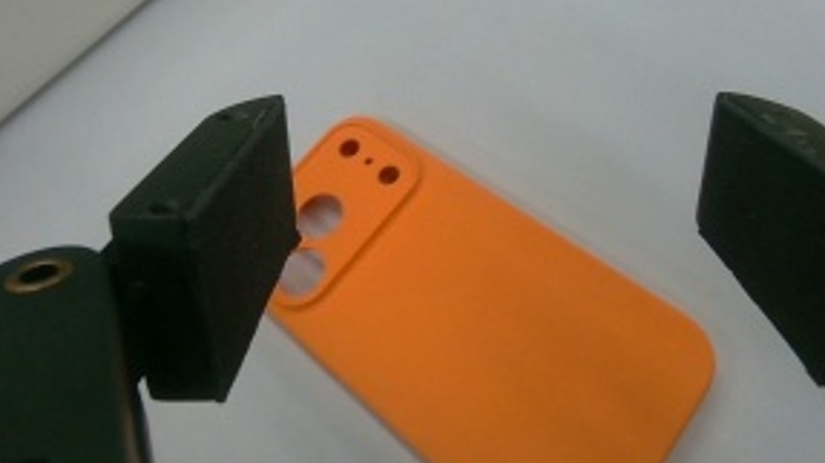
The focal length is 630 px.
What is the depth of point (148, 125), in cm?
27.0
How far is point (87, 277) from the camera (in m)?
0.07
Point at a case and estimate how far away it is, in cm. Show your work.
Pixel: (478, 309)
Edges: (403, 435), (539, 222)
Size in pixels = √((539 - 403)² + (435 - 222)²) = 253 px
Physical size ≈ 7.3 cm
Depth = focal length · physical size / size in pixels = 630 · 7.3 / 253 = 18.2 cm
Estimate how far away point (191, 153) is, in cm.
8.3
